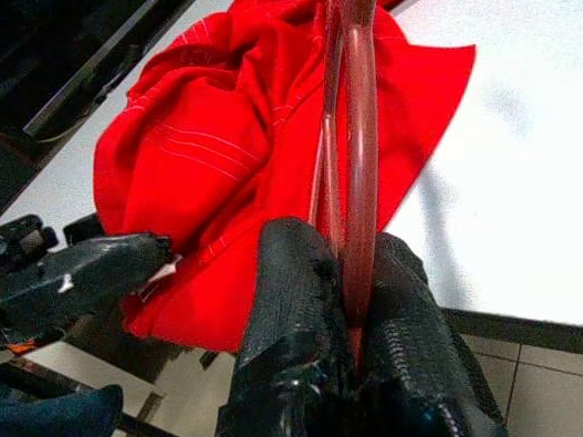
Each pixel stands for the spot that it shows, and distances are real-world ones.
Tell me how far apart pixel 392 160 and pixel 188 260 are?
0.360 ft

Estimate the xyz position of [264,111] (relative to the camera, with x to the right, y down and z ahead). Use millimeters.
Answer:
(-15, -59, 246)

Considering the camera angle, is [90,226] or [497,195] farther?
[90,226]

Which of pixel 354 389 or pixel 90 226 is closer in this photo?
pixel 354 389

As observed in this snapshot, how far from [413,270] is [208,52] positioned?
24.5 cm

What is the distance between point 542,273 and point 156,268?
0.508 ft

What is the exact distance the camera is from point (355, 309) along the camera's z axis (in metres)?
0.066

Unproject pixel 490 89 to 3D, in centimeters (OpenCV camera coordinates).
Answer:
(9.0, -5.8, 19.5)

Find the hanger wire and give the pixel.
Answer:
(353, 169)

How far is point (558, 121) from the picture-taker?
166 mm

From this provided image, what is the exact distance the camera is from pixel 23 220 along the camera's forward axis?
23.6 cm

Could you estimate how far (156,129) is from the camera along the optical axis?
0.239 meters

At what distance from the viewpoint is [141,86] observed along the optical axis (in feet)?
0.896

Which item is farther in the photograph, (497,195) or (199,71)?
(199,71)

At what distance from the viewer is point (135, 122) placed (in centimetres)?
23.4

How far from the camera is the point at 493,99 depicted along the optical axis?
190 mm

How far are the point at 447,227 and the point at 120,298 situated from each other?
14.5cm

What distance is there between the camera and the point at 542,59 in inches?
7.39
